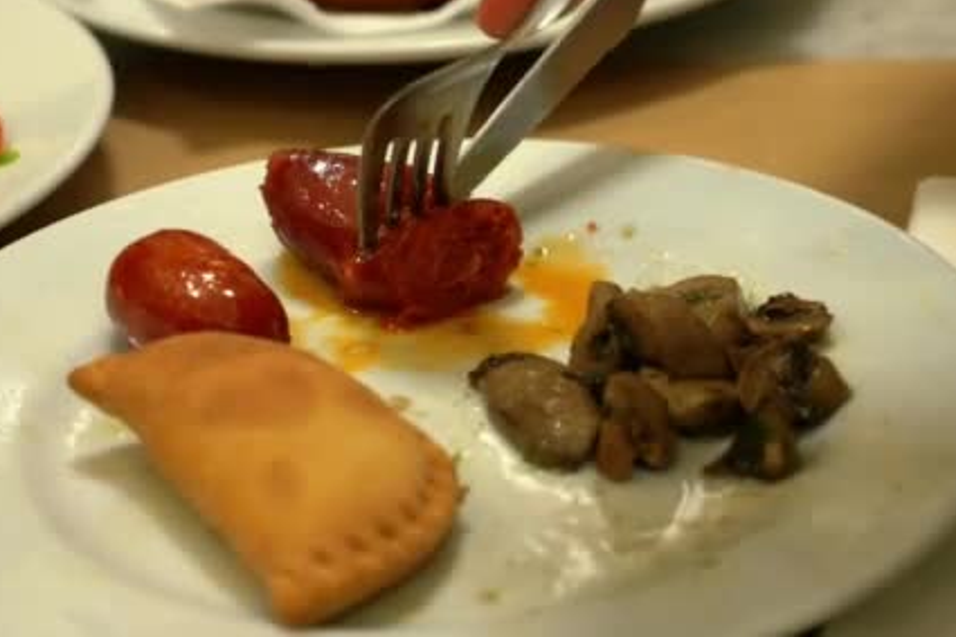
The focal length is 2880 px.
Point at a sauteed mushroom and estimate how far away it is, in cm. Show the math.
Pixel: (538, 408)
Edges: (486, 359), (588, 453)
Span in the image = √((588 − 486)² + (453 − 359)²) = 139 px
Real span ≈ 3.1 cm
Distance = focal length × real span / span in the image = 2880 × 3.1 / 139 = 64.2 cm
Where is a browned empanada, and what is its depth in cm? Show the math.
Pixel: (286, 464)
Edges: (106, 356), (426, 559)
Span in the image = √((426 − 106)² + (559 − 356)²) = 379 px
Real span ≈ 8.0 cm
Distance = focal length × real span / span in the image = 2880 × 8.0 / 379 = 60.8 cm
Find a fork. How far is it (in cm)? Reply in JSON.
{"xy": [455, 100], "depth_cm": 71.9}
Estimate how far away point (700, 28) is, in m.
0.91
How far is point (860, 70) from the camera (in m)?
0.86
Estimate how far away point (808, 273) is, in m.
0.70
